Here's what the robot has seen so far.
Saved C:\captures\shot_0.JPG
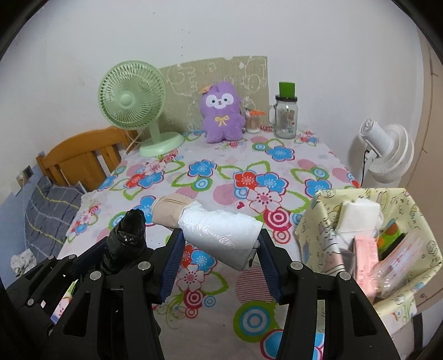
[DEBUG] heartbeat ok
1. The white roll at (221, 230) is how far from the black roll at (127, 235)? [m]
0.066 meters
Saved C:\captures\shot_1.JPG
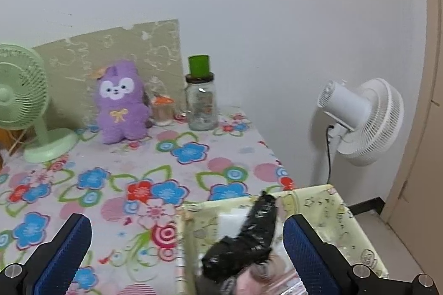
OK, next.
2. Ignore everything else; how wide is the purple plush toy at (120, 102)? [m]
0.128 meters
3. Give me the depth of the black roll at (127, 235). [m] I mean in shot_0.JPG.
0.104 meters
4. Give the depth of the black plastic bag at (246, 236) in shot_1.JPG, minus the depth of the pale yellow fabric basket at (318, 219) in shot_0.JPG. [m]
0.074 meters
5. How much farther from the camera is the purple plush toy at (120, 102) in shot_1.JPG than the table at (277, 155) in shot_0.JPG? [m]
0.193 meters
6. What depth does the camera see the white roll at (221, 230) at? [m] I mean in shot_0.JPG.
0.108 meters
